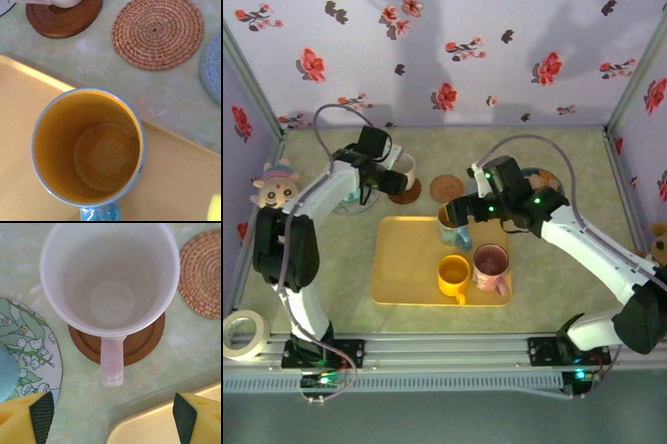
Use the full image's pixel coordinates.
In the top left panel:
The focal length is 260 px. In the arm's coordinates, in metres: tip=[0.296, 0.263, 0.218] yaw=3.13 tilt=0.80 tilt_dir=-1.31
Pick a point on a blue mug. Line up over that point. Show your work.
Blue mug: at (88, 146)
Spot straight below the gripper: (114, 202)
Gap right in the picture ~ -0.040 m
Gap up in the picture ~ 0.057 m
Picture right, in the arm's axes = (cos(yaw), sin(yaw)) = (cos(3.13), sin(3.13)) = (-1.000, 0.012)
Picture up, in the arm's axes = (-sin(yaw), cos(yaw)) = (-0.012, -1.000)
Move = gap right * picture right + gap up * picture up = -0.040 * (-1.000, 0.012) + 0.057 * (-0.012, -1.000) = (0.039, -0.057) m
New position = tip + move = (0.296, 0.263) + (0.039, -0.057) = (0.335, 0.206) m
Distance to move = sqrt(0.039**2 + (-0.057)**2) = 0.069 m
Lined up before moving (within 0.02 m)? 0.069 >= 0.02, so no
